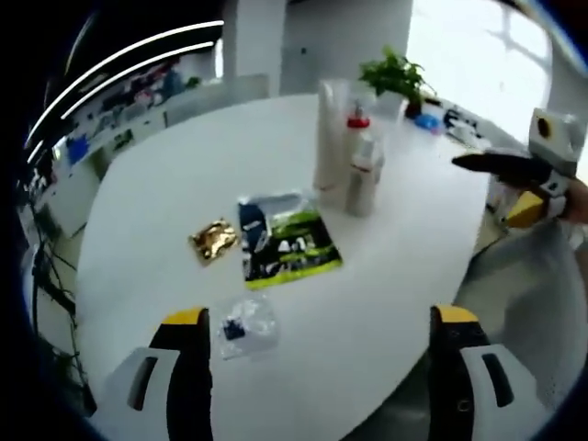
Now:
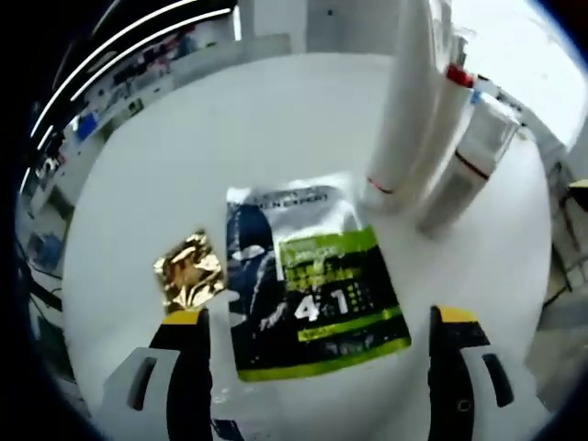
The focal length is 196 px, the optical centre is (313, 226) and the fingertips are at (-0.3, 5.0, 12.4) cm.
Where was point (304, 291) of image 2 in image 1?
[283, 239]
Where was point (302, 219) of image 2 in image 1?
[281, 208]
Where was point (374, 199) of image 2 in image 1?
[318, 195]
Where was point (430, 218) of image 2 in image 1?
[349, 201]
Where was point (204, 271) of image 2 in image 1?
[226, 237]
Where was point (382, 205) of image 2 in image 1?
[322, 197]
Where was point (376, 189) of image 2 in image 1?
[317, 189]
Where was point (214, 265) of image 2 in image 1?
[232, 233]
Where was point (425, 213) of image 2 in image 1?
[346, 200]
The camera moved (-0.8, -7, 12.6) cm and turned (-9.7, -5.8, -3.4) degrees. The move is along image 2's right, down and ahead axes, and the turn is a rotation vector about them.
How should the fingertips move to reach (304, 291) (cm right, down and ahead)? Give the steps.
Same point in image 1: (283, 239)
Lens distortion: small
Corrected for the turn = (283, 239) rotated by (9.7, 5.8, 3.4) degrees = (303, 205)
Disparity in y = 205 - 291 = -86 px
Pixels from centre = 205 - 226 = -21 px
Depth = (focal length * move down - pixels from centre * move ahead) / disparity = (196 * (-7) - (-21) * 12.6) / (-86) = (-1372 - (-264.6)) / (-86) = -1107.4 / (-86) = 12.9 cm
Right of the camera ~ -0.6 cm
Down from the camera ~ 4.4 cm
Offset = (right, down, depth) - fingertips = (-0.6, 4.4, 12.9) - (-0.3, 5.0, 12.4) = (-0.3, -0.6, 0.5) cm
If I closed now, would that point be between the fingertips? yes
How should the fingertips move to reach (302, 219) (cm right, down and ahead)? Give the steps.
Same point in image 1: (281, 208)
Lens distortion: small
Corrected for the turn = (281, 208) rotated by (9.7, 5.8, 3.4) degrees = (303, 173)
Disparity in y = 173 - 219 = -46 px
Pixels from centre = 173 - 226 = -53 px
Depth = (focal length * move down - pixels from centre * move ahead) / disparity = (196 * (-7) - (-53) * 12.6) / (-46) = (-1372 - (-667.8)) / (-46) = -704.2 / (-46) = 15.3 cm
Right of the camera = (x - centre x) * depth / focal length = (302 - 313) * 15.3 / 196 = -0.9 cm
Down from the camera = (y - centre y) * depth / focal length = (219 - 226) * 15.3 / 196 = -0.5 cm
Offset = (right, down, depth) - fingertips = (-0.9, -0.5, 15.3) - (-0.3, 5.0, 12.4) = (-0.6, -5.5, 2.9) cm
If I closed now, would that point be between the fingertips? no
